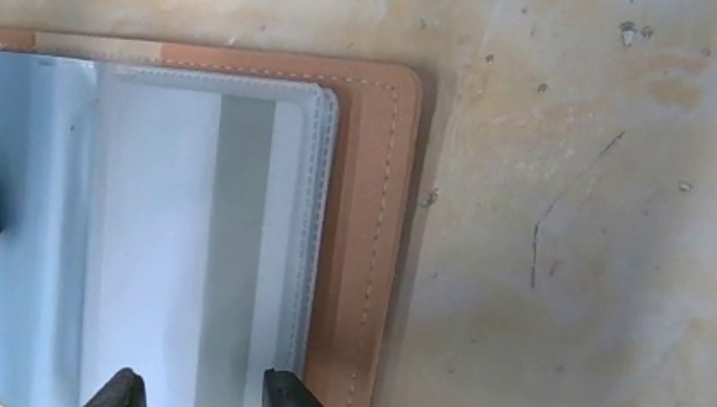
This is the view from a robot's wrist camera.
depth to the spot at pixel (462, 93): 14.5 cm
3D distance between the spot at pixel (159, 7) and the spot at pixel (574, 337): 11.2 cm
range to the spot at pixel (488, 302): 14.6 cm
